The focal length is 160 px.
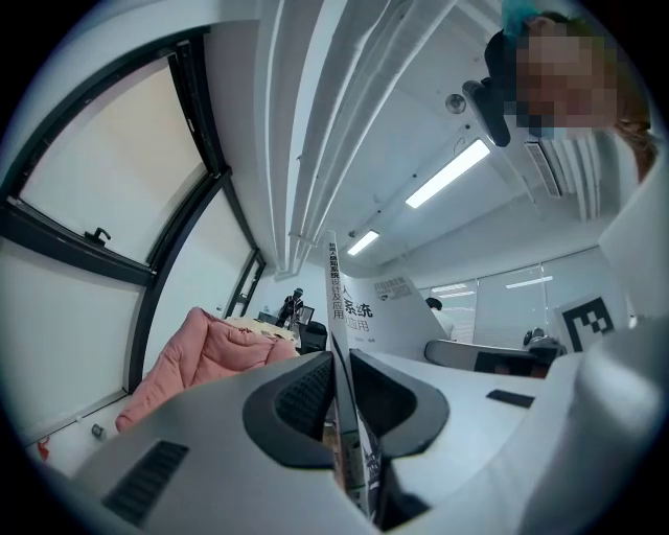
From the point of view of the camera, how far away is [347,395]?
0.268 ft

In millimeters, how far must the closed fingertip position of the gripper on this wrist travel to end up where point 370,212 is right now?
2533

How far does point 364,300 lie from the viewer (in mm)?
167

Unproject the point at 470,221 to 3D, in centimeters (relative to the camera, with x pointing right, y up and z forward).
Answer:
(271.8, 96.9, 256.3)

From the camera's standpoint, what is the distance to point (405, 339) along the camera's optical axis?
15.1cm

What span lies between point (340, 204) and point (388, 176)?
90.3cm

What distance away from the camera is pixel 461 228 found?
2848mm

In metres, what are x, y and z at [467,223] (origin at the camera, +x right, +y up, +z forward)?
(2.708, 0.945, 2.649)

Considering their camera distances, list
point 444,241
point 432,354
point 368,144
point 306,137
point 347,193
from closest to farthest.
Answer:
point 432,354
point 306,137
point 368,144
point 347,193
point 444,241

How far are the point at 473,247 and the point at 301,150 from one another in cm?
399.0

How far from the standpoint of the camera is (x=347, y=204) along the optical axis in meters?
2.31

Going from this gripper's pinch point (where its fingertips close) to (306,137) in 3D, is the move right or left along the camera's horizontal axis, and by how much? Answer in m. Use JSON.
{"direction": "left", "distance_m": 0.208}

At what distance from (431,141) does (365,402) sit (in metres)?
1.74

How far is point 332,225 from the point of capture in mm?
2957

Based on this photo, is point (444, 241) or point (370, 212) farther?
point (444, 241)

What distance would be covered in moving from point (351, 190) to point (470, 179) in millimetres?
2067

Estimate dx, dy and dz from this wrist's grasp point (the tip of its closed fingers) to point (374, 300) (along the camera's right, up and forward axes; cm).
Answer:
(3.4, 1.8, 5.9)

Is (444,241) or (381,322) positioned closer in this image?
(381,322)

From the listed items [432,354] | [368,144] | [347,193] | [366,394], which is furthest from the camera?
[347,193]

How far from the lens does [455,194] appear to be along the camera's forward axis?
2.36 m

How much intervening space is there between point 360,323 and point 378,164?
1.86 metres

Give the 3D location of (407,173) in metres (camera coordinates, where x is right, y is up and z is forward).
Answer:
(0.762, 1.030, 1.480)

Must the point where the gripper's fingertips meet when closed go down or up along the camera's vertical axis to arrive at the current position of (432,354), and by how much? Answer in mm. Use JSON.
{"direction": "down", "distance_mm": 42}

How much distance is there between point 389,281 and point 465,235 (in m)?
3.99

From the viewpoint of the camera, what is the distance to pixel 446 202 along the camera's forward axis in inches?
101.68

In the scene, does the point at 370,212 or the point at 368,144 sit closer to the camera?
the point at 368,144

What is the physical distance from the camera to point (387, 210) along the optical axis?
2190 mm
